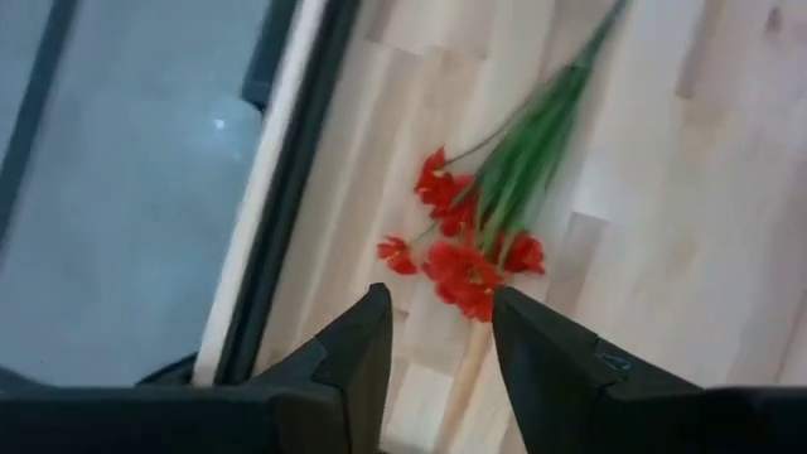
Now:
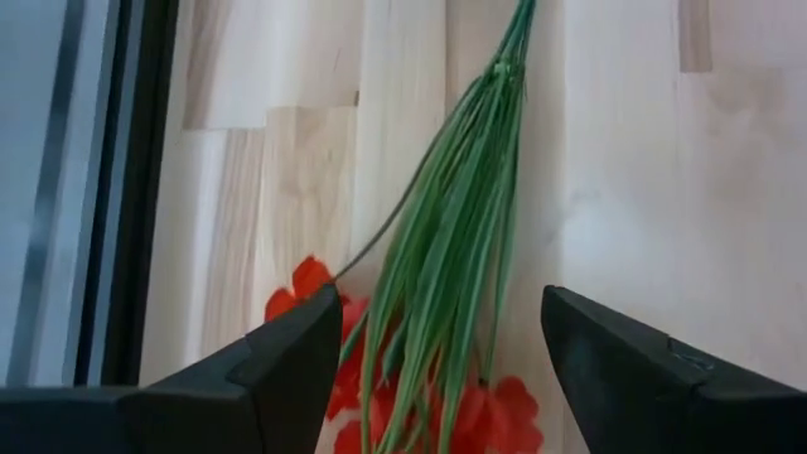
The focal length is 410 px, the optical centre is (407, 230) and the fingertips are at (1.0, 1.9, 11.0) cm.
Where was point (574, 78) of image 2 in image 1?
[617, 83]
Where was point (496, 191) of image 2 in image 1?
[558, 134]
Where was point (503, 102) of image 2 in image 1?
[576, 86]
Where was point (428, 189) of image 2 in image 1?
[521, 126]
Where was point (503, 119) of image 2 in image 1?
[574, 95]
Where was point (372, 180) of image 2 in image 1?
[482, 111]
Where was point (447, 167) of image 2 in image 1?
[536, 114]
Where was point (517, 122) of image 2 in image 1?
[580, 100]
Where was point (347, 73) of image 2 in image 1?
[481, 36]
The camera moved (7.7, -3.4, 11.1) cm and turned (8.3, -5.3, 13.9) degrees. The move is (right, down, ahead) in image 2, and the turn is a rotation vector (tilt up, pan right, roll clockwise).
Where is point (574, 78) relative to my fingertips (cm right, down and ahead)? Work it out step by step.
In image 1: (617, 83)
Lens distortion: small
With the camera's turn undone = (617, 83) rotated by (-8.3, 5.3, -13.9) degrees = (620, 92)
Shift in x = 620 - 574 = 46 px
Pixels from centre = 620 - 407 = 213 px
Depth = (focal length · move right - pixels from centre · move ahead) / shift = (410 · 7.7 - 213 · 11.1) / 46 = (3157 - 2364.3) / 46 = 792.7 / 46 = 17.2 cm
Right of the camera = (x - centre x) · depth / focal length = (574 - 407) · 17.2 / 410 = 7.0 cm
Down from the camera = (y - centre y) · depth / focal length = (78 - 230) · 17.2 / 410 = -6.4 cm
From the fingertips = (right, down, depth) - fingertips = (7.0, -6.4, 17.2) - (1.0, 1.9, 11.0) = (6.0, -8.3, 6.2) cm
Between the fingers? no
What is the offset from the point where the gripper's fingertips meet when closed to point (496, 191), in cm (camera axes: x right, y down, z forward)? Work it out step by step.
In image 1: (558, 134)
Lens distortion: small
With the camera's turn undone = (558, 134) rotated by (-8.3, 5.3, -13.9) degrees = (576, 154)
Shift in x = 576 - 496 = 80 px
Pixels from centre = 576 - 407 = 169 px
Depth = (focal length · move right - pixels from centre · move ahead) / shift = (410 · 7.7 - 169 · 11.1) / 80 = (3157 - 1875.9) / 80 = 1281.1 / 80 = 16.0 cm
Right of the camera = (x - centre x) · depth / focal length = (496 - 407) · 16.0 / 410 = 3.5 cm
Down from the camera = (y - centre y) · depth / focal length = (191 - 230) · 16.0 / 410 = -1.5 cm
From the fingertips = (right, down, depth) - fingertips = (3.5, -1.5, 16.0) - (1.0, 1.9, 11.0) = (2.5, -3.4, 5.0) cm
Between the fingers? no
